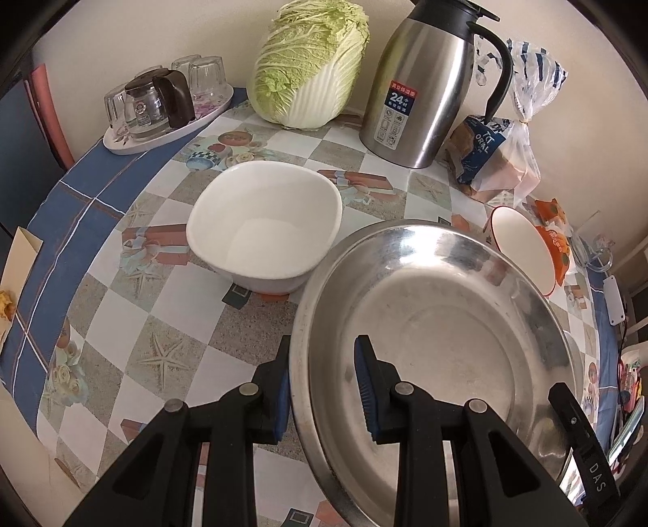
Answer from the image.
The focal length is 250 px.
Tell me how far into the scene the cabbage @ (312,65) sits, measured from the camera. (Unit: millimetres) 207 millimetres
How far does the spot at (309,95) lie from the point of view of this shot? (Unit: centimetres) 25 centimetres
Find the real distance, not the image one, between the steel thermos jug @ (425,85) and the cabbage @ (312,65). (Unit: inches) 5 inches
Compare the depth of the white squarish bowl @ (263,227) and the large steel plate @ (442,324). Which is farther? the white squarish bowl
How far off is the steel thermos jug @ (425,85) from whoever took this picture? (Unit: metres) 0.21 metres
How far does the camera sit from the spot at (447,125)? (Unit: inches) 10 inches
